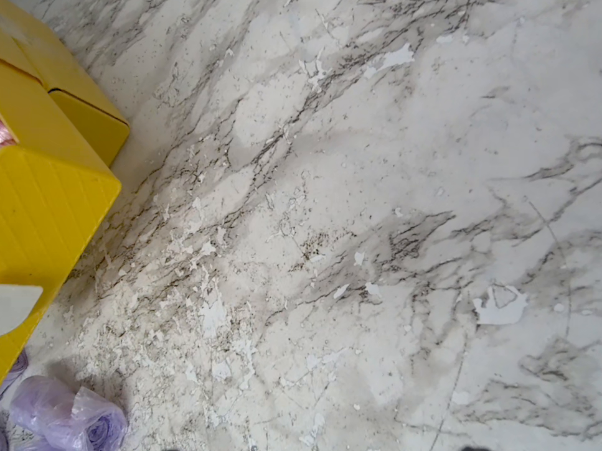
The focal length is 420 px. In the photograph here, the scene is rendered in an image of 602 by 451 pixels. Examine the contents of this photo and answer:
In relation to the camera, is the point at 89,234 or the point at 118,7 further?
the point at 118,7

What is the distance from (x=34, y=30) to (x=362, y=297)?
1.253ft

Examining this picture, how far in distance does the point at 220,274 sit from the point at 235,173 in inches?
2.79

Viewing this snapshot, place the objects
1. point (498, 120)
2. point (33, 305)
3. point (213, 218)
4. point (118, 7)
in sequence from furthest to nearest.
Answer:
point (118, 7), point (213, 218), point (33, 305), point (498, 120)

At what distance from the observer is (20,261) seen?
0.238 meters

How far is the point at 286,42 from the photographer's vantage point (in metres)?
0.313

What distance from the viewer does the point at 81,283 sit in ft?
1.229

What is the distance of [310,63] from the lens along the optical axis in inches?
11.74

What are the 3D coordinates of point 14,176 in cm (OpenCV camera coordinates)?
(-14.2, -2.2, 21.2)

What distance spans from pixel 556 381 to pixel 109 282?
1.081 ft

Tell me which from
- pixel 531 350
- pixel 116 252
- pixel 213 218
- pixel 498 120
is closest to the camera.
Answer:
pixel 531 350

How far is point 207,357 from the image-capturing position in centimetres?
29.4

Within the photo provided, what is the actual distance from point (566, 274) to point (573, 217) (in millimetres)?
26

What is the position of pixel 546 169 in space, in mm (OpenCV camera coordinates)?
(127, -27, 213)

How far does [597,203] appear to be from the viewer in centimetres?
19.9

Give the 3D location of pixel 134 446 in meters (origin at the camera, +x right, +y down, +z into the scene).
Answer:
(-0.125, 0.156, 0.312)

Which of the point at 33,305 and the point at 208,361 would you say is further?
the point at 208,361

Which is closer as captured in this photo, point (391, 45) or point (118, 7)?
point (391, 45)

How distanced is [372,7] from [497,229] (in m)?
0.161

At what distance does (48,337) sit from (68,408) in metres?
0.099

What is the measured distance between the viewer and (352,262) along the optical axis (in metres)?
0.255

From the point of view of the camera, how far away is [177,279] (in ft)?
1.055

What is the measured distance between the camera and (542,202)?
8.31 inches
